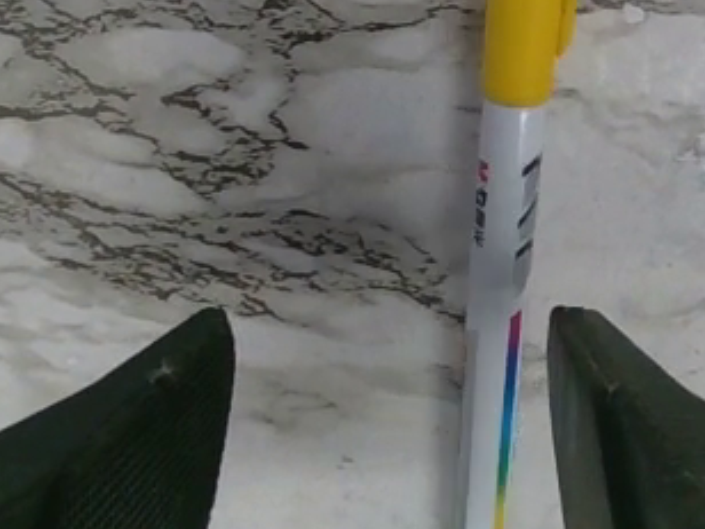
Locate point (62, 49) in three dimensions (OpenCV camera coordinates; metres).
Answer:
(-0.044, -0.033, 0.154)

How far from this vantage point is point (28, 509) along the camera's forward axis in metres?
0.079

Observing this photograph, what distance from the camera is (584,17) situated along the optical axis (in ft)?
0.496

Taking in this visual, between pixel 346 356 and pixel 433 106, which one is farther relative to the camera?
pixel 346 356

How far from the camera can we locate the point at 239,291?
17.6 centimetres

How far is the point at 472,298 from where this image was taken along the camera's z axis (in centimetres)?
17.0

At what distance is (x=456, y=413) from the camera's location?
189 millimetres

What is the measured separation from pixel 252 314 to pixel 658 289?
7.3 cm

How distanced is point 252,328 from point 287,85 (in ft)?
0.150

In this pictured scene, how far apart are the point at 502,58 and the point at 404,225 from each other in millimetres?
36

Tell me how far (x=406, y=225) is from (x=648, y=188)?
0.138 ft

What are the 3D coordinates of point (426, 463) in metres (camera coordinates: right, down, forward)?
(0.015, 0.039, 0.195)

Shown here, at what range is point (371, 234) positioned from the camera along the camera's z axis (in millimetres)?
170

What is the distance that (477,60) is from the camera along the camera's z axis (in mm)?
155

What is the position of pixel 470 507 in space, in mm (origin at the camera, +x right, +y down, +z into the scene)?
(23, 46, 191)

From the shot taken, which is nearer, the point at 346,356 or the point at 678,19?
the point at 678,19

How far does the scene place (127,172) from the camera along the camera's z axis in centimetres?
16.4

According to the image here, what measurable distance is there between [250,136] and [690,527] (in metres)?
0.106

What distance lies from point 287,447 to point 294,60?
0.251 ft

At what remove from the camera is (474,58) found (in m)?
0.154
